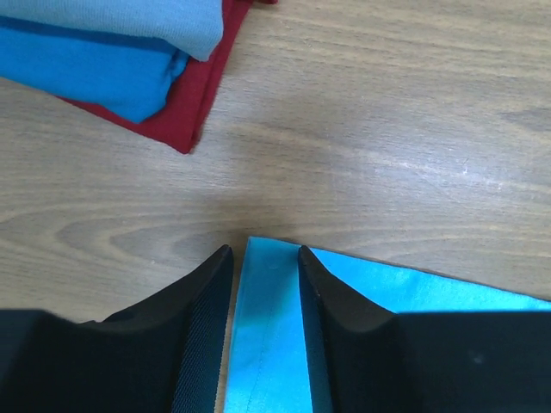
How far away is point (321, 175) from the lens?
0.149 meters

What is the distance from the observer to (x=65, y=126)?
14.0 centimetres

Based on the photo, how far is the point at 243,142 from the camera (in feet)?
0.476

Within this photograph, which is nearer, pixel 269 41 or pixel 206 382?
pixel 206 382

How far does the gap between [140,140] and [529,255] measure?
0.614ft

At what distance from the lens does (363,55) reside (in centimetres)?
14.1

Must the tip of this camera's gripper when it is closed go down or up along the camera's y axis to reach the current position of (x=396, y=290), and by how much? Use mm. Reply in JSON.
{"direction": "down", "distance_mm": 19}

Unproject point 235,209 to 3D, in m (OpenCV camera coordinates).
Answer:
(-0.019, 0.000, 0.150)

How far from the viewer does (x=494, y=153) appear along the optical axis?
151 millimetres

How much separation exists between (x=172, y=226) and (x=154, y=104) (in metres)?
0.054

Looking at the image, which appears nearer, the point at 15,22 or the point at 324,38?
the point at 15,22

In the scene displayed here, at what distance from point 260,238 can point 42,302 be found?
10.5cm

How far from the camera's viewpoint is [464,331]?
0.032m

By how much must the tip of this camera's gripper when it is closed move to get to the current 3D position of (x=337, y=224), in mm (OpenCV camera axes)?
(34, -12, 4)

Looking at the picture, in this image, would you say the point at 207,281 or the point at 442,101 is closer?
the point at 207,281

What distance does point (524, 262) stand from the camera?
161 millimetres

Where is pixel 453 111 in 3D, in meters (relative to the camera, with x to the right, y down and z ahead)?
(0.077, -0.044, 0.147)

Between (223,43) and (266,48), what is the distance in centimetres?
1.8

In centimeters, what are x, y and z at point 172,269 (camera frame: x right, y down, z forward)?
(-4.8, 2.7, 15.3)

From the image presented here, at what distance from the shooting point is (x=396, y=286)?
15.8 cm

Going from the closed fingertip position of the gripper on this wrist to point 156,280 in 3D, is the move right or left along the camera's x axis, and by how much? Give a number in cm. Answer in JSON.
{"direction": "left", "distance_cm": 4.9}

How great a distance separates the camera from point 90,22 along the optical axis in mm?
96

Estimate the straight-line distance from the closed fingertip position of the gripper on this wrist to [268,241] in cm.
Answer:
0.6

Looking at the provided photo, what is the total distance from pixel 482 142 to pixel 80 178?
0.584 ft

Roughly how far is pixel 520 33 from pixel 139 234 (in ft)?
0.611
